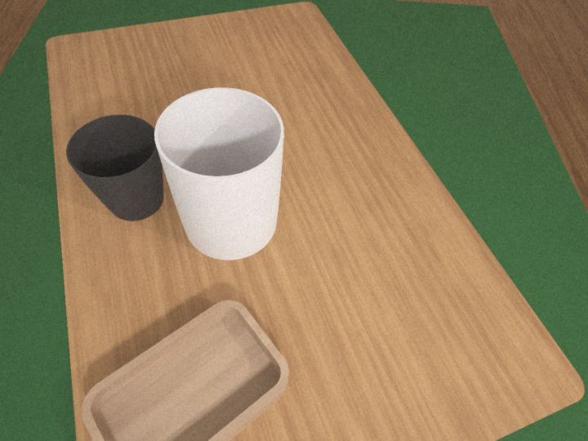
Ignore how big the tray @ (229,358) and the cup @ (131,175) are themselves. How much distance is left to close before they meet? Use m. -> 0.11
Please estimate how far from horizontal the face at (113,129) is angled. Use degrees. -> 84
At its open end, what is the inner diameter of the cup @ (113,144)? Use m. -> 0.06
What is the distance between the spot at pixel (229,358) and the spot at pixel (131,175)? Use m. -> 0.15
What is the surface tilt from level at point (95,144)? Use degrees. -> 83
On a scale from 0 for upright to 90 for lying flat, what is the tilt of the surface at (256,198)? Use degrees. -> 0
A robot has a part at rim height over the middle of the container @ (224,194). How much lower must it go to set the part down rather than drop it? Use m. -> 0.10
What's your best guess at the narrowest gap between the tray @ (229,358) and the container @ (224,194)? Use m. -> 0.04
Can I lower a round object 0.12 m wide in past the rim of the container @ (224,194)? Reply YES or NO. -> NO
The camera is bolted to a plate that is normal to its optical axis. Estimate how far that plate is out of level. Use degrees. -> 34
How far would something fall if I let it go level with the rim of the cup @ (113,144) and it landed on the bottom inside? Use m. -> 0.06
